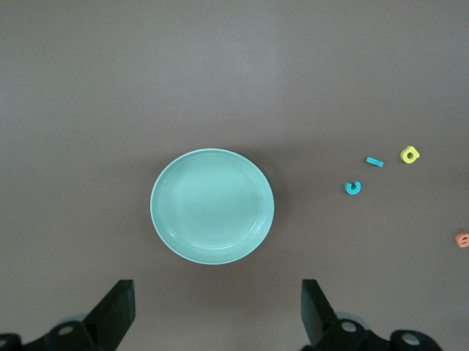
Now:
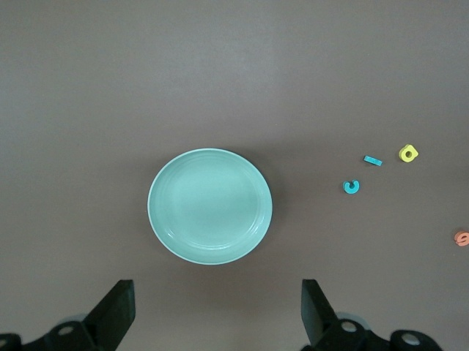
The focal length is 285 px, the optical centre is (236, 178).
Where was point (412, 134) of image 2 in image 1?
[414, 136]
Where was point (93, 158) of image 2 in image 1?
[96, 157]
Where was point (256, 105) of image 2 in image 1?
[259, 106]
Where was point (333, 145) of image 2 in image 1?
[335, 146]
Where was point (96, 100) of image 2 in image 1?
[100, 100]
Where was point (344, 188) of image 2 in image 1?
[345, 189]
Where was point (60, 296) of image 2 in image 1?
[62, 295]
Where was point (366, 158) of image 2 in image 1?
[368, 159]
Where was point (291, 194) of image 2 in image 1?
[293, 194]
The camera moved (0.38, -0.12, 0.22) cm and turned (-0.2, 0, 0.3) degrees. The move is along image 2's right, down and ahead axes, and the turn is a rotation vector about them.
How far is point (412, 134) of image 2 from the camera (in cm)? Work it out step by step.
In image 1: (414, 136)
Lens distortion: small
Corrected for the turn = (414, 136) rotated by (0.2, 0, -0.3) degrees = (414, 134)
Disparity in x = 414 − 412 = 2 px, too small to triangulate
Estimated depth ≈ 45.7 cm
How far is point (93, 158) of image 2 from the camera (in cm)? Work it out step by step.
In image 1: (96, 157)
Lens distortion: small
Corrected for the turn = (96, 157) rotated by (0.2, 0, -0.3) degrees = (96, 157)
Disparity in x = 96 − 93 = 3 px, too small to triangulate
Estimated depth ≈ 45.2 cm
